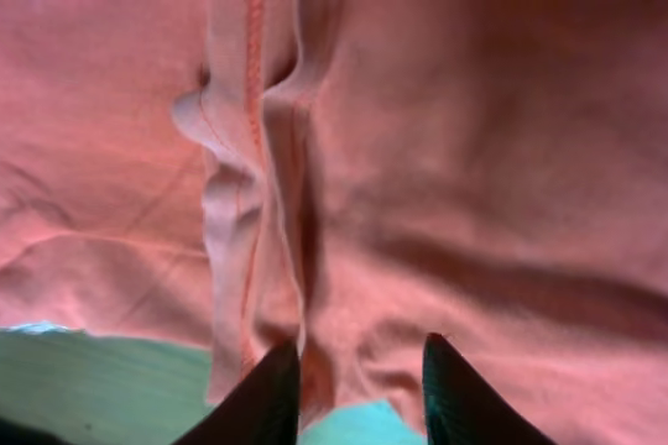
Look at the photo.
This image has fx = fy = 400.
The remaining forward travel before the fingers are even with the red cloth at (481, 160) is 5.1 centimetres.
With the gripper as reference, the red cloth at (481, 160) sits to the right.
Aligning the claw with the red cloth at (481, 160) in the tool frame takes 3.8 centimetres to the right and 3.6 centimetres up.
